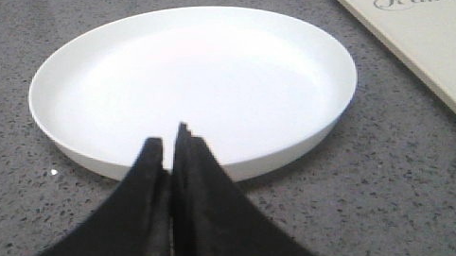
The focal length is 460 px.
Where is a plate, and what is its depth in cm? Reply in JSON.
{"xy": [258, 80], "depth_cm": 28.7}
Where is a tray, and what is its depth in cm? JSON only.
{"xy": [418, 7], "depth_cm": 36.1}
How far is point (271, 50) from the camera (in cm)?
31.4
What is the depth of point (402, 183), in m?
0.20
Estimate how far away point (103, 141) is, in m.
0.24
